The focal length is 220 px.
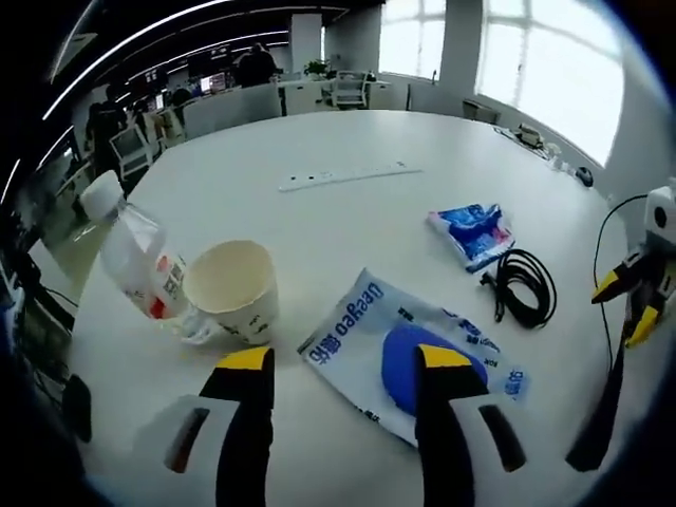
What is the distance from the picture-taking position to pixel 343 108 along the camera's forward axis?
2729 millimetres

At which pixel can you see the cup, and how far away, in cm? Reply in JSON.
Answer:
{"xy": [235, 287], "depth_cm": 17.1}

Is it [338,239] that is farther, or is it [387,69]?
[387,69]

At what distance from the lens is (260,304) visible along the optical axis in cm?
13.8

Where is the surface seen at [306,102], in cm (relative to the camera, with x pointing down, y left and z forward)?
(-200.9, 50.9, 250.5)

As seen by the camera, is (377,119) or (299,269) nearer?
(299,269)

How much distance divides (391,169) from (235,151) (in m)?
0.410

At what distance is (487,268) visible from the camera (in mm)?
255

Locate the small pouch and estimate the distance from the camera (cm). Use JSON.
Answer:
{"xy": [471, 232], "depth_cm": 26.9}

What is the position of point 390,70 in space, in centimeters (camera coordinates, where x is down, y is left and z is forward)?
(-324.1, -81.7, 295.0)

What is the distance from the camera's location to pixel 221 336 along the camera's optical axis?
0.187 m

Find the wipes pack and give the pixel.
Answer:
(412,354)

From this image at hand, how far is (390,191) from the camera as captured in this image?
363mm

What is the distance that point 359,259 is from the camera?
0.855ft

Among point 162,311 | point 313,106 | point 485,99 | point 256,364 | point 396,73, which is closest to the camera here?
point 256,364

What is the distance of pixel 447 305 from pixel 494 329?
0.216ft

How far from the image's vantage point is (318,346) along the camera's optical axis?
17.4 centimetres

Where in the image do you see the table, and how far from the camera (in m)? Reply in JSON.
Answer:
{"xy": [350, 137], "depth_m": 0.549}

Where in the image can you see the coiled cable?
(525,286)

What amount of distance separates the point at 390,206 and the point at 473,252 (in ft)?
0.472

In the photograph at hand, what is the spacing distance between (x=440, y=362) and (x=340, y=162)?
425 mm

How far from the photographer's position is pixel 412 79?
8.511 feet
